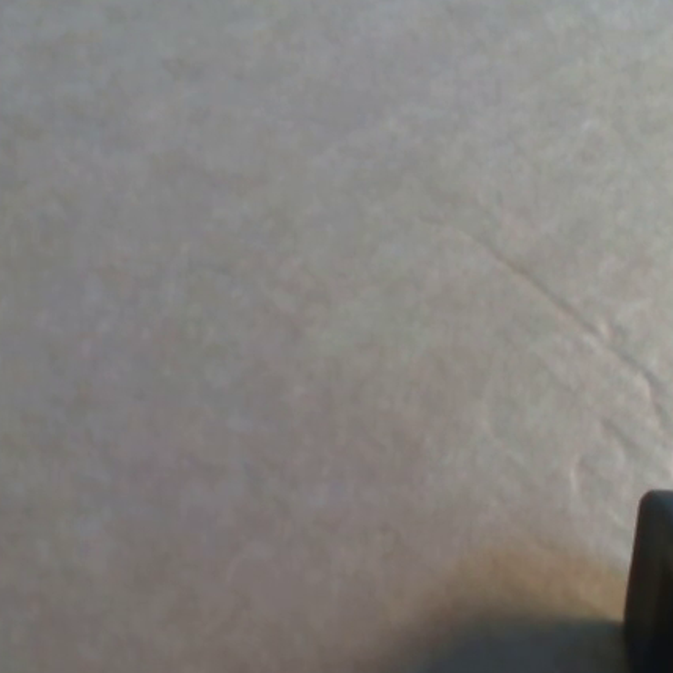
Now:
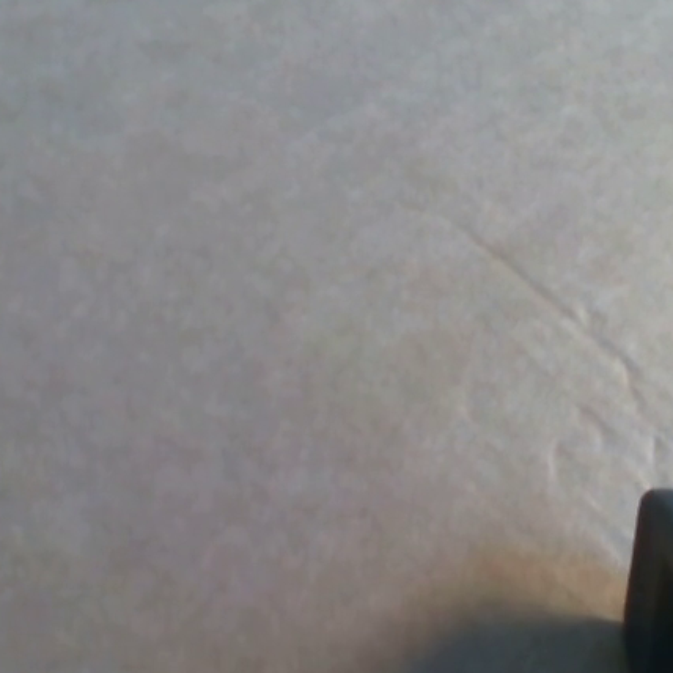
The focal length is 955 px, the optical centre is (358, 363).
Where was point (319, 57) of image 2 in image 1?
[340, 73]
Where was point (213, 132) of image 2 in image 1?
[234, 149]
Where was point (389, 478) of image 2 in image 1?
[411, 493]
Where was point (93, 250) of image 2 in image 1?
[117, 267]
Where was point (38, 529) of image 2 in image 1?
[64, 544]
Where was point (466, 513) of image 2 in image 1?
[488, 528]
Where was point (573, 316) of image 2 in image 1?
[594, 331]
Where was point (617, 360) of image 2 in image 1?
[638, 375]
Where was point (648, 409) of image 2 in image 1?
[670, 424]
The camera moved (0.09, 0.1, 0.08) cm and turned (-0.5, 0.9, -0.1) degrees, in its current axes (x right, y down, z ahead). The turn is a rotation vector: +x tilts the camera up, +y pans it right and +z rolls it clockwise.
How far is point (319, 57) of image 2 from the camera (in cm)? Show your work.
Same point in image 1: (340, 73)
Lens distortion: small
Corrected for the turn = (340, 73) rotated by (0.5, -0.9, 0.1) degrees = (325, 64)
Disparity in y = 64 - 57 = 7 px, too small to triangulate
Depth ≈ 17.5 cm
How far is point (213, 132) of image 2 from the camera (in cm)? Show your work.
Same point in image 1: (234, 149)
Lens distortion: small
Corrected for the turn = (234, 149) rotated by (0.5, -0.9, 0.1) degrees = (219, 140)
Disparity in y = 140 - 132 = 8 px, too small to triangulate
Depth ≈ 16.2 cm
